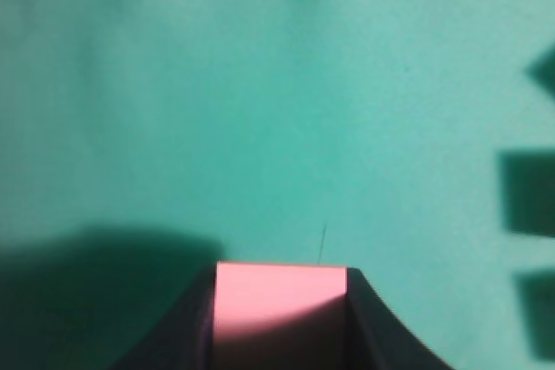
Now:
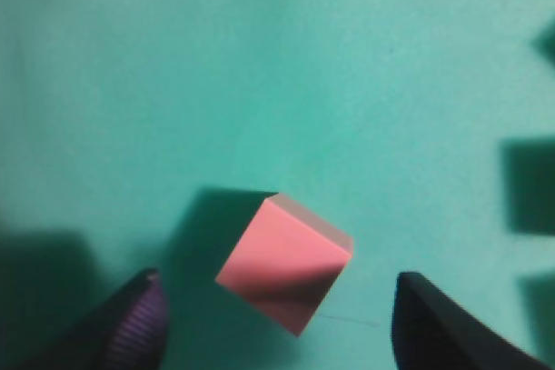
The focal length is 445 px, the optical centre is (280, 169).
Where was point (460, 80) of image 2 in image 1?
[464, 98]
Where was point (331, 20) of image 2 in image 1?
[355, 43]
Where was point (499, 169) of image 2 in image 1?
[496, 175]
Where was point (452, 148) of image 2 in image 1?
[456, 155]
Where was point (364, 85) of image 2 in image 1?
[381, 97]
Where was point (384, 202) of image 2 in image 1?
[394, 199]
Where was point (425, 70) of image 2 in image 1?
[434, 88]
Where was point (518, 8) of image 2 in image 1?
[514, 42]
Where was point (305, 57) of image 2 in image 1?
[331, 72]
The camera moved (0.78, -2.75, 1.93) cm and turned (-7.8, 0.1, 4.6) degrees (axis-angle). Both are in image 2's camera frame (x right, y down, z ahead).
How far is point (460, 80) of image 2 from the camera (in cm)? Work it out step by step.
Match in image 1: (464, 98)
Lens distortion: small
With the camera's turn undone = (464, 98) rotated by (7.8, -0.1, -4.6) degrees = (460, 19)
Parallax in y = 19 - 80 = -61 px
Pixels from centre = 19 - 169 = -150 px
Depth = (focal length · move down - pixels from centre · move ahead) / parallax = (445 · (-2.75) - (-150) · 1.93) / (-61) = (-1223.75 - (-289.5)) / (-61) = -934.25 / (-61) = 15.3 cm
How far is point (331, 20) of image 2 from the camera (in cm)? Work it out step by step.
Match in image 1: (355, 43)
Lens distortion: small
With the camera's turn undone = (355, 43) rotated by (7.8, -0.1, -4.6) degrees = (345, -31)
Parallax in y = -31 - 20 = -51 px
Pixels from centre = -31 - 169 = -200 px
Depth = (focal length · move down - pixels from centre · move ahead) / parallax = (445 · (-2.75) - (-200) · 1.93) / (-51) = (-1223.75 - (-386)) / (-51) = -837.75 / (-51) = 16.4 cm
